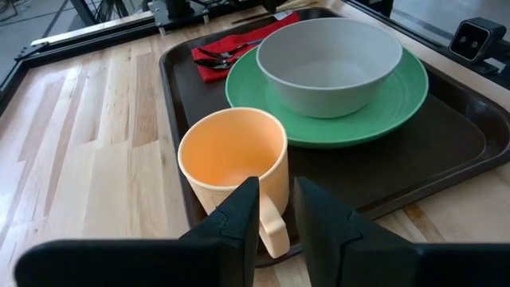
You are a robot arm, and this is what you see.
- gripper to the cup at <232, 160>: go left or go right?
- The cup at <232, 160>? left.
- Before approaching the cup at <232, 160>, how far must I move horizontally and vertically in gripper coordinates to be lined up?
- Shift 1.4 inches to the left and 1.9 inches down.
